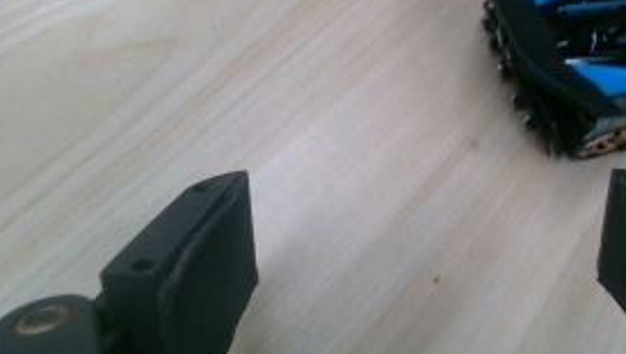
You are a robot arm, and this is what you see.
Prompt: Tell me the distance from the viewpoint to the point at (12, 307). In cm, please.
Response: 12.1 cm

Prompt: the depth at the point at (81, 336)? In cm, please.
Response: 6.2 cm

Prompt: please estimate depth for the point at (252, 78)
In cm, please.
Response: 15.1 cm

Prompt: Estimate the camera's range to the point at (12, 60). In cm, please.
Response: 14.8 cm

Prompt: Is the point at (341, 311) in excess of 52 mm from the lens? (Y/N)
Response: Y

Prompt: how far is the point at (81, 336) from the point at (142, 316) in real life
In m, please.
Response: 0.007 m

